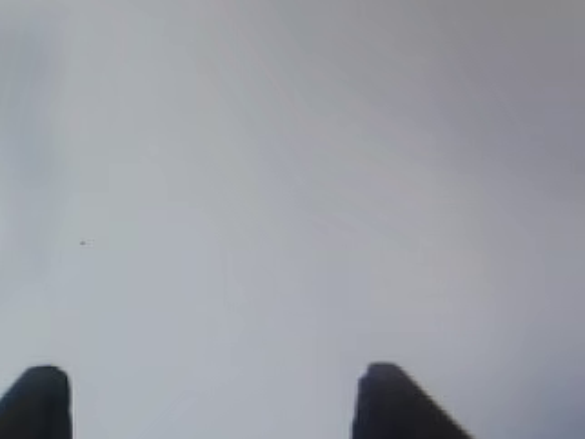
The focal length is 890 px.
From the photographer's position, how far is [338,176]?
310mm

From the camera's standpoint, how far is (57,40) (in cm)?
28.7

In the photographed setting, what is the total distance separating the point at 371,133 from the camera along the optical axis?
31.0cm

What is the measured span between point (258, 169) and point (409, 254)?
6.1 cm

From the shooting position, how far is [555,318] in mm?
331

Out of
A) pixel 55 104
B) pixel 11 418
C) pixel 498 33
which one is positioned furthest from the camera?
pixel 498 33

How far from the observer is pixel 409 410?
0.343ft

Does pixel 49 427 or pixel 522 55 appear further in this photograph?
pixel 522 55

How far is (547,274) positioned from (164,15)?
162 mm

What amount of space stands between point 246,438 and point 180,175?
0.314ft

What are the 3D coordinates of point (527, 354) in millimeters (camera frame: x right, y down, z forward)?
(83, 48, 331)

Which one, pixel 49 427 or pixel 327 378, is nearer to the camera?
pixel 49 427

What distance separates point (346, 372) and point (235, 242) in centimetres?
6.1

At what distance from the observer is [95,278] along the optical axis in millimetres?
301

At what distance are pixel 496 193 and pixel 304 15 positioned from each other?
0.300 ft

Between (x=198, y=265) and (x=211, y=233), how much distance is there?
12mm

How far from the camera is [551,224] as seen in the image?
0.326 metres

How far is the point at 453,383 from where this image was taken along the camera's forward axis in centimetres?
32.8

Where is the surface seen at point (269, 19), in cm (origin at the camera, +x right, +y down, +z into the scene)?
(-0.8, -6.7, 29.9)

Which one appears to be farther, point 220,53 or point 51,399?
point 220,53

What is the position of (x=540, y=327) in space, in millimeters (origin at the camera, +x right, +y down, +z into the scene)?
(87, 38, 330)

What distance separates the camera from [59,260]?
0.298m

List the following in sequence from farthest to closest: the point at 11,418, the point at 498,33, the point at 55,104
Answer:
the point at 498,33 → the point at 55,104 → the point at 11,418
